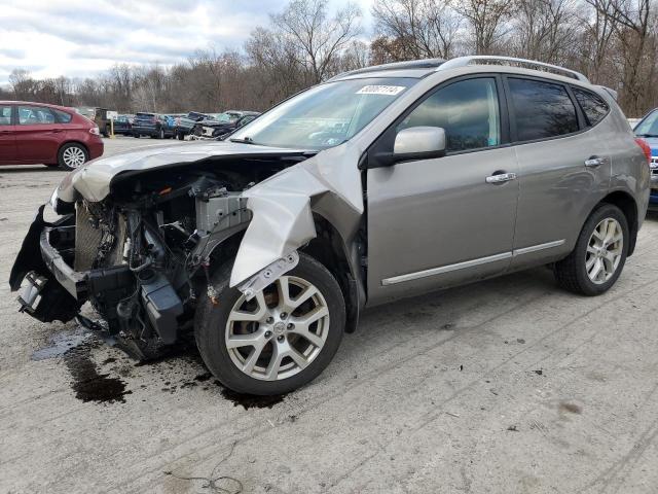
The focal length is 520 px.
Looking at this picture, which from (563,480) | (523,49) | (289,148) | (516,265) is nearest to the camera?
(563,480)

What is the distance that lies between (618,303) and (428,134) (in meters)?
2.53

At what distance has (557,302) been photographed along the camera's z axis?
4.35 m

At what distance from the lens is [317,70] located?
150 ft

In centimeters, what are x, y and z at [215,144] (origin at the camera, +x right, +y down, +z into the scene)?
(-77, -70, 356)

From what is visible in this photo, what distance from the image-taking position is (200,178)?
9.37ft

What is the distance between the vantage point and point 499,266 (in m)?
3.76

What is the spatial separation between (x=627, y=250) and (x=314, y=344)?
10.7ft

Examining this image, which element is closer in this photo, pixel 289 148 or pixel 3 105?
pixel 289 148

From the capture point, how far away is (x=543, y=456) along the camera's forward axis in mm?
2418

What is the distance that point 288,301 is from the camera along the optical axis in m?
2.79

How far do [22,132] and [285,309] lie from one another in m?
11.2

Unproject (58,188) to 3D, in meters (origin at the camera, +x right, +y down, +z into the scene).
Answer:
(-1.89, -0.41, 3.66)

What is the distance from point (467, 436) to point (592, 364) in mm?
1218

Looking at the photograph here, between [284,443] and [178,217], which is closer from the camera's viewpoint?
[284,443]

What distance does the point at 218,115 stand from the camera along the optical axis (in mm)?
34844

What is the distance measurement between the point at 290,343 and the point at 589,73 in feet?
112

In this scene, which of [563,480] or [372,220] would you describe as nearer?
[563,480]

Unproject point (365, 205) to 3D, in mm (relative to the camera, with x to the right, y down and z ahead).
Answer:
(207, -236, 2969)

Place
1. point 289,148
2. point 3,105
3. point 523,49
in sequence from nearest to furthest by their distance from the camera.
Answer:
point 289,148 → point 3,105 → point 523,49

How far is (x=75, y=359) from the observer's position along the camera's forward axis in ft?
10.9

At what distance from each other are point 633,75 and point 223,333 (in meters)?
30.5

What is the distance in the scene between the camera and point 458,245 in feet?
11.2
